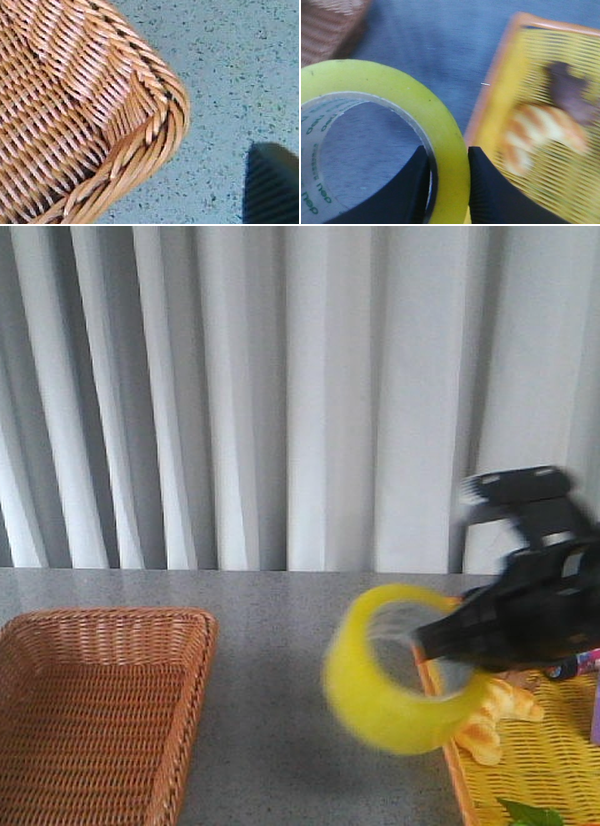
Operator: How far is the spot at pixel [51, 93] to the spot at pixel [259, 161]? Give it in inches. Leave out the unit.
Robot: 9.2
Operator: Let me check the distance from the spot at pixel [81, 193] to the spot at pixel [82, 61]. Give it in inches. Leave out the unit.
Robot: 3.7
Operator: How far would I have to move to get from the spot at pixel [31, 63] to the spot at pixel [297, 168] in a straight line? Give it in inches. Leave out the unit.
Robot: 10.4
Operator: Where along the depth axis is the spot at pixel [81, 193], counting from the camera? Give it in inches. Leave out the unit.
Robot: 9.6
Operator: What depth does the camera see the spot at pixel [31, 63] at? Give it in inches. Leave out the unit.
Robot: 13.5
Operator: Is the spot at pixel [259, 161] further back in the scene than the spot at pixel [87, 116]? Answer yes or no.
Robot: no
